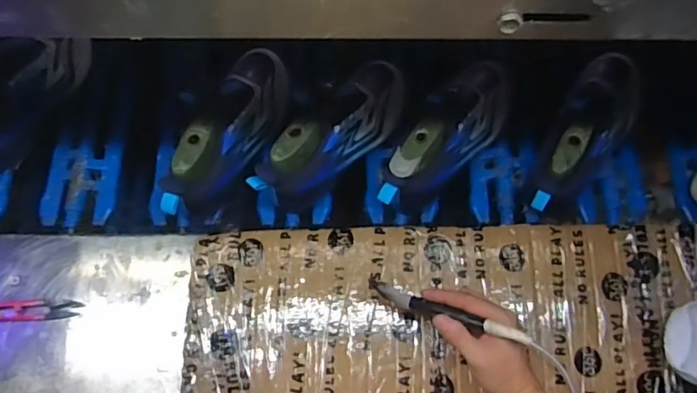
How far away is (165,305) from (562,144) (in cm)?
49.7

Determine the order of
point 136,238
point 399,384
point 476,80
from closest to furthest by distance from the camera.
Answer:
point 399,384, point 136,238, point 476,80

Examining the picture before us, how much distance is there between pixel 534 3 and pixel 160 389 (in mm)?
526

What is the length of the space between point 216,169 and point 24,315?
0.894ft

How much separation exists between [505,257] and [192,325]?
1.215ft

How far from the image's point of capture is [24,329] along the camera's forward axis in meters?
0.60

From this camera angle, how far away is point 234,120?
0.64 meters

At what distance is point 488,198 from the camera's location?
2.273 ft

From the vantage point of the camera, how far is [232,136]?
0.64m

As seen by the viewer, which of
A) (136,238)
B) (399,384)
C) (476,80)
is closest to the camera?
(399,384)

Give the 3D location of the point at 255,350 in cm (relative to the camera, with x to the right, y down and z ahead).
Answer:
(-10.4, 17.3, 58.2)

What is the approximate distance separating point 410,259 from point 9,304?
1.515 feet

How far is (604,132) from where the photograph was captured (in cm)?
65.1

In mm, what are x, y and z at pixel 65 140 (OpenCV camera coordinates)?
(-373, -72, 720)

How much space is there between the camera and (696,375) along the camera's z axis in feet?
1.75

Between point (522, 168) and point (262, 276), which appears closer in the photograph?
point (262, 276)

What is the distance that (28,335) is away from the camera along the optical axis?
59.7 centimetres

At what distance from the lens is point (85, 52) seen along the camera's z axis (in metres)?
0.74

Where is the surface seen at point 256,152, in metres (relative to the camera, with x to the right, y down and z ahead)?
(-0.118, -0.055, 0.687)

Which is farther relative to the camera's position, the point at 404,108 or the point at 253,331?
the point at 404,108

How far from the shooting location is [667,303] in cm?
59.3

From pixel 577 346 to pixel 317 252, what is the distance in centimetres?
31.9
